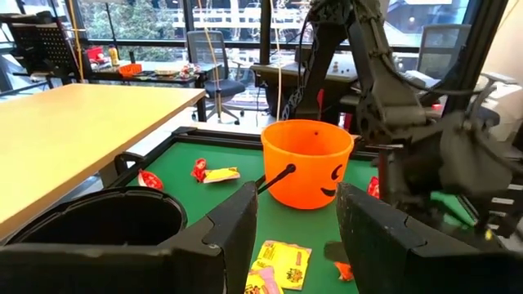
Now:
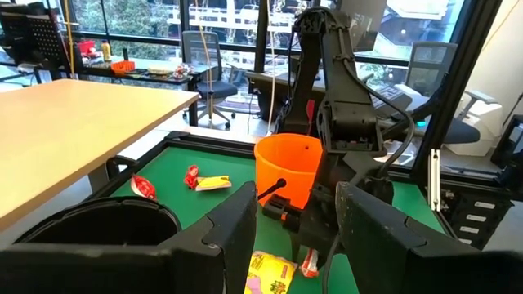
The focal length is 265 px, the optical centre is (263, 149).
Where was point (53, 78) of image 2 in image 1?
[63, 85]
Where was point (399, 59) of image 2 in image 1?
[409, 45]
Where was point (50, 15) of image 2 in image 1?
[57, 23]
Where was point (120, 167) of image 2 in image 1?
[128, 163]
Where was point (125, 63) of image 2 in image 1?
[132, 66]
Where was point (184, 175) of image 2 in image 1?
[191, 168]
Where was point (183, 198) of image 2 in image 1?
[191, 190]
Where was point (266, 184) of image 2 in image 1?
[275, 170]
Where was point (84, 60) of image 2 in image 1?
[93, 65]
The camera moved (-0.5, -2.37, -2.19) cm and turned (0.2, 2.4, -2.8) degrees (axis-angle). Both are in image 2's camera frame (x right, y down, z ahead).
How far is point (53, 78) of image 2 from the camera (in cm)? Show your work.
In image 1: (63, 85)
Lens distortion: small
Without the rotation = (63, 85) rotated by (-0.2, -2.4, 2.8) degrees = (49, 74)
Shift in x = 49 - 53 = -4 px, too small to triangulate
Depth by eye ~ 203.1 cm
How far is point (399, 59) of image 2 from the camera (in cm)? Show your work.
In image 1: (409, 45)
Lens distortion: small
Without the rotation = (409, 45) rotated by (-0.2, -2.4, 2.8) degrees = (399, 55)
Shift in y = 55 - 59 = -4 px, too small to triangulate
Depth by eye ~ 311.7 cm
